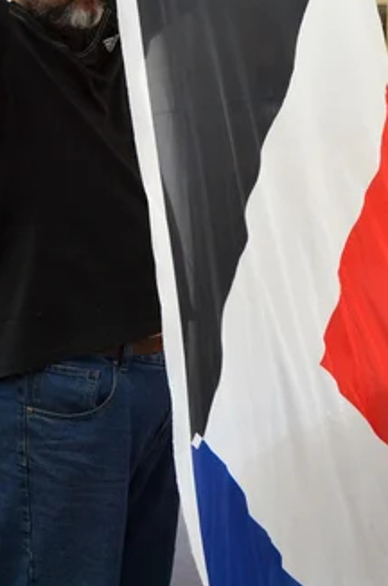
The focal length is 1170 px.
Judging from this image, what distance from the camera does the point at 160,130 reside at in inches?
59.4

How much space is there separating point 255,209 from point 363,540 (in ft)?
1.54

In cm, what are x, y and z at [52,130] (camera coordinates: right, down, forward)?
(-19, -22, 161)

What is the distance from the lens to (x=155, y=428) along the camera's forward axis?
5.67 feet

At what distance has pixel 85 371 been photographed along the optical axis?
5.29 feet

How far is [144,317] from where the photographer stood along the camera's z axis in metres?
1.66

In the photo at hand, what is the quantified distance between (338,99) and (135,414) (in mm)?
537

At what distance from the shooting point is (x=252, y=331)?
1.53 meters

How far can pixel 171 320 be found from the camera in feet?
4.76

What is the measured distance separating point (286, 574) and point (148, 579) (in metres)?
0.35

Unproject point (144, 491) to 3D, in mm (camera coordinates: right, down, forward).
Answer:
(-74, 299, 1796)

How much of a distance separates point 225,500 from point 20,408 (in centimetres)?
31

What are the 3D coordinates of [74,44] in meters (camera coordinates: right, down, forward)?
(-0.17, -0.36, 1.68)

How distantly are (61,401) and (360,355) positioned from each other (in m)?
0.42

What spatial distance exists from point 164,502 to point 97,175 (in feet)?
1.71

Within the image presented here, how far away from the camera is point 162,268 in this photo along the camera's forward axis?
146 cm

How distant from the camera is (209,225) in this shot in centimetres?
153

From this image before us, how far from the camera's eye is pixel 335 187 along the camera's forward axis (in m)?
1.66
